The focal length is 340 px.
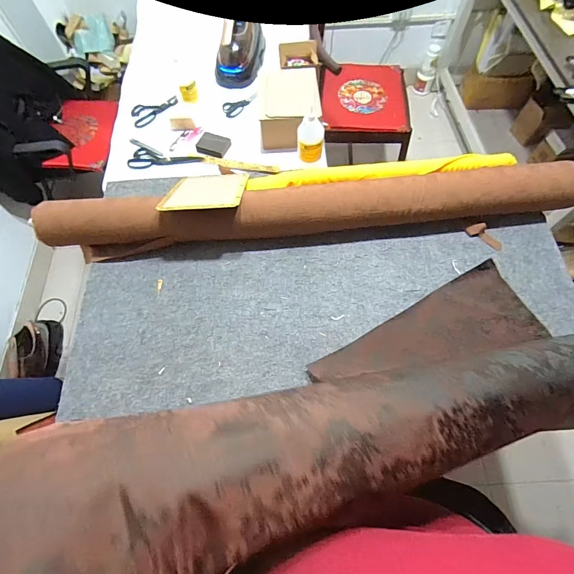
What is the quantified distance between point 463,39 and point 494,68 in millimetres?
240

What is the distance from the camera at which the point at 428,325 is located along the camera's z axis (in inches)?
32.92

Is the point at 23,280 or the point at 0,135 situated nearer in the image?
the point at 0,135

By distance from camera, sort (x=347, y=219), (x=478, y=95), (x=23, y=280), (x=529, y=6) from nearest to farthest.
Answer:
(x=347, y=219), (x=529, y=6), (x=23, y=280), (x=478, y=95)

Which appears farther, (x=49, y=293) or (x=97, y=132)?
(x=49, y=293)

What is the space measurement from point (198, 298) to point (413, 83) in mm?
1958

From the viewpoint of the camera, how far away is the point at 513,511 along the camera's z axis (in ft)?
4.309

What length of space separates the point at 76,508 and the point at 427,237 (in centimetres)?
96.1

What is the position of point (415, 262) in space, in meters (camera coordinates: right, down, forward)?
(0.343, -0.066, 0.914)

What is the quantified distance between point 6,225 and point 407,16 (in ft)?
7.006

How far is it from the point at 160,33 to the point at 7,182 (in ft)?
2.883

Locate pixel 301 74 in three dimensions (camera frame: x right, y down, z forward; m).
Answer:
(0.044, -0.644, 1.034)

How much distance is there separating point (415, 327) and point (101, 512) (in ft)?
2.582

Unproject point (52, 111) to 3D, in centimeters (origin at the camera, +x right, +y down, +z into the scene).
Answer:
(-102.5, -76.6, 149.0)

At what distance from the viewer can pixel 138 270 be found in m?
0.932

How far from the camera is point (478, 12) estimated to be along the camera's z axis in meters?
1.732

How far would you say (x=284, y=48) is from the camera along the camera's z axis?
3.569 ft

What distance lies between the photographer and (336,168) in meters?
1.012

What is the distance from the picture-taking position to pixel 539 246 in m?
0.917

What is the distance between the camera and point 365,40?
6.064 ft

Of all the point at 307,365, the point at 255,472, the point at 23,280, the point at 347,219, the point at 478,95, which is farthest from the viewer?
the point at 478,95

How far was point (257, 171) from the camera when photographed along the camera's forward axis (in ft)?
3.466

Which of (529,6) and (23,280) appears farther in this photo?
(23,280)
